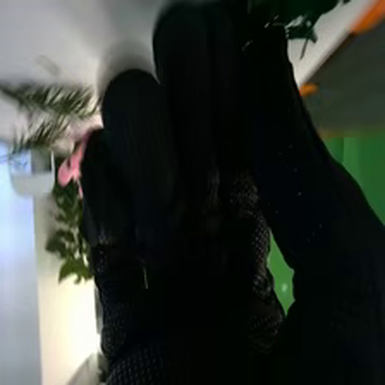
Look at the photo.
**Find the distance between the surface at <57, 207> and the camera. A rough figure will do. Tell me briefly.**
About 2.7 m from the camera.

**Give the depth of the surface at <23, 246> relative to the camera. A rough figure will do. Tell me briefly.**
Somewhere near 2.4 m.

**The surface at <7, 212>: more than 3.7 m from the lens or not? (Y/N)**
N

**How far into the scene is the surface at <62, 353>, counting from the camera? A rough figure will do. Tell me briefly.**
It's 2.8 m away.

